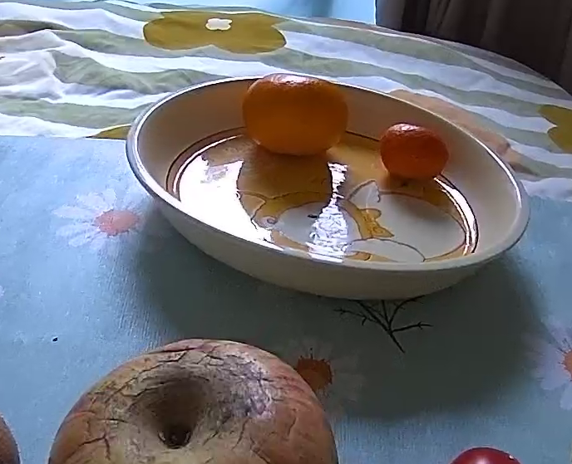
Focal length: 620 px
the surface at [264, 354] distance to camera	14 cm
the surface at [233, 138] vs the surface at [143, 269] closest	the surface at [143, 269]
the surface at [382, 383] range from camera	23 cm
